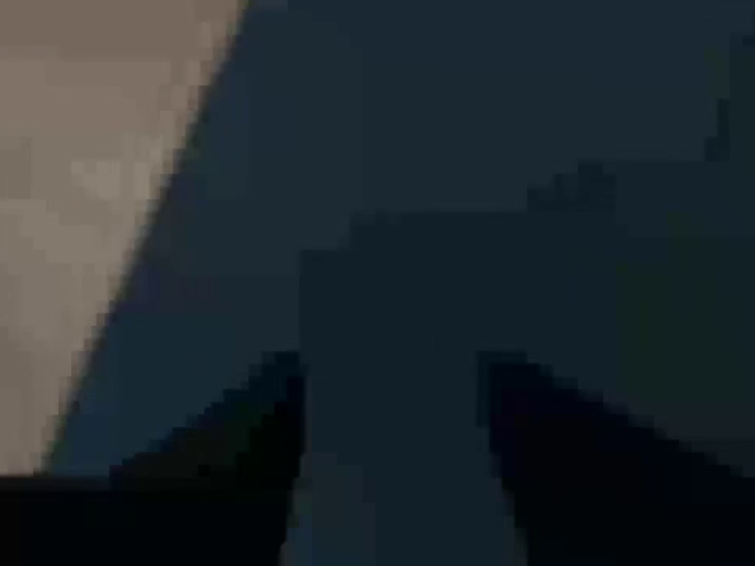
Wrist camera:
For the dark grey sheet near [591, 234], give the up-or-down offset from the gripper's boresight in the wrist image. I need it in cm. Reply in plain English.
Target offset 1.8 centimetres up.
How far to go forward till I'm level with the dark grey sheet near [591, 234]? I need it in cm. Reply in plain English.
Close to 4.4 centimetres.
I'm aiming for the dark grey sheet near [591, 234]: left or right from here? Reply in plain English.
The answer is right.
